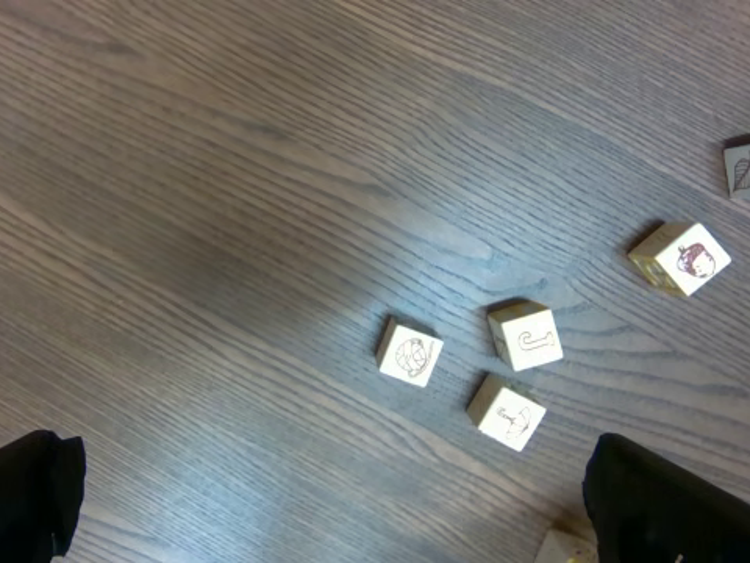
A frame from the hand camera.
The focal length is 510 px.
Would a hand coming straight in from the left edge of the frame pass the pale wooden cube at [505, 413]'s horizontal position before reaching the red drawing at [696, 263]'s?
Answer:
Yes.
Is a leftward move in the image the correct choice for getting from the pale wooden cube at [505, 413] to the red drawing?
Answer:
No.
